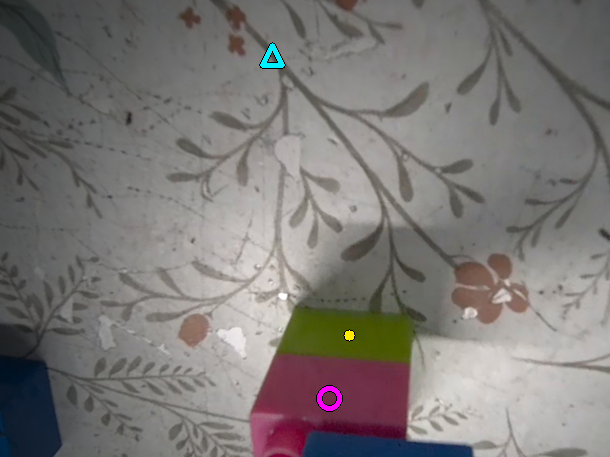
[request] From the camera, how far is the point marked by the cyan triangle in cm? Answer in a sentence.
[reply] I'd say 11.9 cm.
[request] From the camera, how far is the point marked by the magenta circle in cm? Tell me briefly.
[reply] Roughly 11.3 cm.
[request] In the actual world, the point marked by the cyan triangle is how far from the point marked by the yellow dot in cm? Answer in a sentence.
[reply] My estimate is 6.3 cm.
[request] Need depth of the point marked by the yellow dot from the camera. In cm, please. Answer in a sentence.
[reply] The depth is 13.1 cm.
